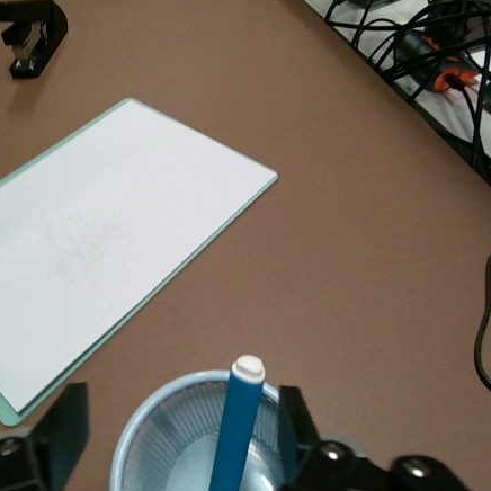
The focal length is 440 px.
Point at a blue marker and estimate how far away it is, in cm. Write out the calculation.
Location: (229, 447)
Endpoints: (218, 433), (250, 438)
Size in the image = √((250 - 218)² + (438 - 433)²) = 32 px
True size ≈ 1.5 cm
Distance = focal length × true size / size in the image = 440 × 1.5 / 32 = 20.6 cm
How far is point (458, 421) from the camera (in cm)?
27.6
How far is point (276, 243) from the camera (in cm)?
37.2
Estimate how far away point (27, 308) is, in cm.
34.6
